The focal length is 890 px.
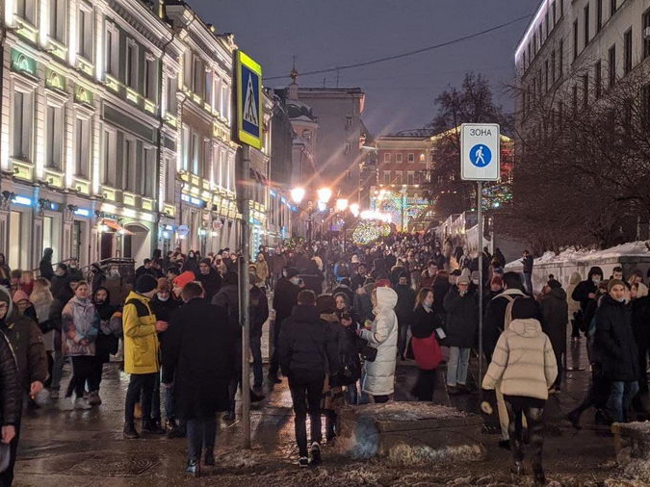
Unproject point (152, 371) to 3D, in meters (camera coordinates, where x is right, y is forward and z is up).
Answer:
(-1.89, 9.81, -1.40)

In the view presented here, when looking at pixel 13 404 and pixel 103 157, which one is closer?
pixel 13 404

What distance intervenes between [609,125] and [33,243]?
55.0ft

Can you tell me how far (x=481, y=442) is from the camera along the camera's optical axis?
28.9 ft

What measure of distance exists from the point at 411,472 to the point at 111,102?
2713 centimetres

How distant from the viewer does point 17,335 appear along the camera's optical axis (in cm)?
705

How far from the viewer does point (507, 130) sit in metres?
52.0

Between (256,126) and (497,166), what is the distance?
9.50ft

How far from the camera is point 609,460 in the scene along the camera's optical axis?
334 inches

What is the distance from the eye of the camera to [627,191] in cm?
2419

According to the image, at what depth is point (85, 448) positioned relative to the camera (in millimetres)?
9102

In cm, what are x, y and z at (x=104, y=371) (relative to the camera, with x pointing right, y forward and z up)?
(-372, 1510, -216)

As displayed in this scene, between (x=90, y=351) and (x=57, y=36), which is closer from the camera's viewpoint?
(x=90, y=351)

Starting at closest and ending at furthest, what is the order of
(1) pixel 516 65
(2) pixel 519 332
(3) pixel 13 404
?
(3) pixel 13 404
(2) pixel 519 332
(1) pixel 516 65

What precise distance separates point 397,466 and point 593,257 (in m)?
17.0

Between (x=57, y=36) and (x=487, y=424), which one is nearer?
(x=487, y=424)

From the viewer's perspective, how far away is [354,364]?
9666 millimetres

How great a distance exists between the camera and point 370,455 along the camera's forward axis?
8568mm

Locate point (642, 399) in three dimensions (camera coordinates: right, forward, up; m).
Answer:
(4.47, 12.30, -2.20)

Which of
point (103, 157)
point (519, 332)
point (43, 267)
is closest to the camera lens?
point (519, 332)

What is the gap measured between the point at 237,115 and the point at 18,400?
156 inches

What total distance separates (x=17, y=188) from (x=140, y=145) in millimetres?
11578

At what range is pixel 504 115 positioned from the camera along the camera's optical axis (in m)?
56.1
